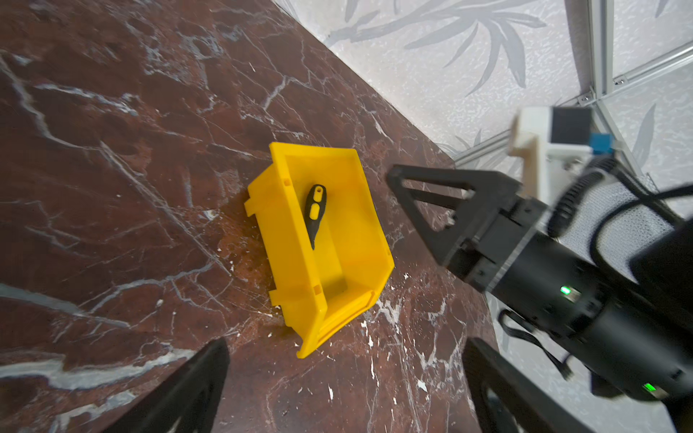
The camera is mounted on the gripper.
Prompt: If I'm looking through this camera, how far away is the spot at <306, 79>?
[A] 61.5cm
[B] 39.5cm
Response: [B] 39.5cm

